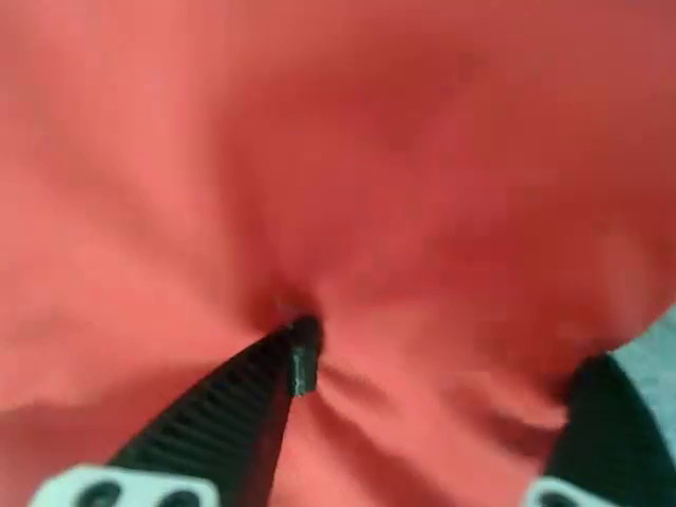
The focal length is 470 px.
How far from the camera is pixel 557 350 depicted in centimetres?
11.8

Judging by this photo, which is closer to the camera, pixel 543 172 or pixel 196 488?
pixel 196 488

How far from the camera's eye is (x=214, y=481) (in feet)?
0.260

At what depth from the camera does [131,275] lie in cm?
13.7

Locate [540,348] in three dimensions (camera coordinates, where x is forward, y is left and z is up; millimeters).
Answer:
(119, -48, -23)

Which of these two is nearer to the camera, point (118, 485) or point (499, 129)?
point (118, 485)

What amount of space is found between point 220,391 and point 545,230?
0.078 meters

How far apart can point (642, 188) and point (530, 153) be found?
0.080 feet

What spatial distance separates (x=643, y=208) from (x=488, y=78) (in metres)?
0.043

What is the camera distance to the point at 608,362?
113 mm

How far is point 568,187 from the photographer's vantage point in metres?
0.100

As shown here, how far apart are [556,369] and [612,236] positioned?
0.122ft

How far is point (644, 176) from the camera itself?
3.84 inches

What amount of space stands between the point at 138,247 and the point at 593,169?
11.5 centimetres

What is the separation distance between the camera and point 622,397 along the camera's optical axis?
101 millimetres

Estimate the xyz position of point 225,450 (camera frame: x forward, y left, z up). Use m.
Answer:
(0.086, 0.022, -0.035)

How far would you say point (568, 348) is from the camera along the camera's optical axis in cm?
11.8

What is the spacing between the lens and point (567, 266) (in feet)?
0.355

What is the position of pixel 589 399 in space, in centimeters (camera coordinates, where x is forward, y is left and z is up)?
(10.1, -5.1, -3.1)

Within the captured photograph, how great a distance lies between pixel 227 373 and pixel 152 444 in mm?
24

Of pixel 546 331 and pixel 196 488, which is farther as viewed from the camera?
pixel 546 331
